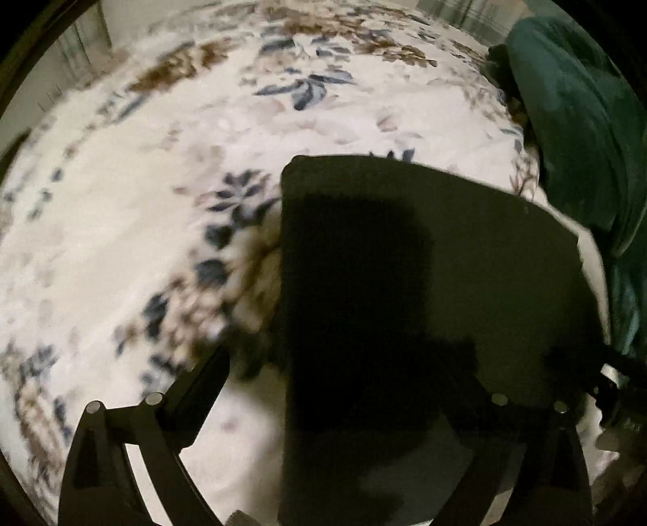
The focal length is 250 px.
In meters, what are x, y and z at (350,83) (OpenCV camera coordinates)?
(0.024, -0.210, 0.215)

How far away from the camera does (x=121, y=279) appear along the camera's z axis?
0.424 feet

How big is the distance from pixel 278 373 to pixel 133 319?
105mm

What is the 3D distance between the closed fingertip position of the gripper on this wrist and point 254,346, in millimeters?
45

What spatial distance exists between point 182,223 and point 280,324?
0.324 feet

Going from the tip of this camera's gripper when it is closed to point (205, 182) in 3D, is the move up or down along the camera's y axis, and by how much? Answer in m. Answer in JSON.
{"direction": "up", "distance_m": 0.103}

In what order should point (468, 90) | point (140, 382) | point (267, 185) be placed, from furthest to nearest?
point (468, 90) > point (267, 185) > point (140, 382)

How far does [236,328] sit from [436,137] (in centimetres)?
24.8

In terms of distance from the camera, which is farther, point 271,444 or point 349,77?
point 349,77

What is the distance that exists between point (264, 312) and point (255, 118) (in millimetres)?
170

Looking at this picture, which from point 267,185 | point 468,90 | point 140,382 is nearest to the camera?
point 140,382

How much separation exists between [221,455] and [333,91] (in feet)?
1.065

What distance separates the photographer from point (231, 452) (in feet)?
0.374

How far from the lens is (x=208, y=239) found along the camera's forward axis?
5.90 inches

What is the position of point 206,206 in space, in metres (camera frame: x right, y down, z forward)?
(-0.087, -0.047, 0.156)

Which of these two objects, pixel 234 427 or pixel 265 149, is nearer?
pixel 234 427

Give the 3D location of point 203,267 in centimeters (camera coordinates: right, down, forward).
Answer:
(-8.0, -0.4, 14.4)

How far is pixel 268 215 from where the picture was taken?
0.529ft

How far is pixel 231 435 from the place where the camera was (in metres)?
0.118

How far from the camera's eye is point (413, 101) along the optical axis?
0.721ft

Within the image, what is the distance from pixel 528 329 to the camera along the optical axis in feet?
0.464

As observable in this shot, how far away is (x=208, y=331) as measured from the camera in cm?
13.4

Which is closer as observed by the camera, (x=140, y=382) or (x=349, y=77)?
(x=140, y=382)

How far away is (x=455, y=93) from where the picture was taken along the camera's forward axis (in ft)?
0.793

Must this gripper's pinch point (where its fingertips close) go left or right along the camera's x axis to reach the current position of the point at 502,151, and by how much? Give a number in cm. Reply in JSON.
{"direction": "right", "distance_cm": 21.5}

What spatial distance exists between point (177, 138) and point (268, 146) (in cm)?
9.0

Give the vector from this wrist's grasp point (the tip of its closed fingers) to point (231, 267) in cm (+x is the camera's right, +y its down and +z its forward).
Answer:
(-6.1, -3.9, 1.7)
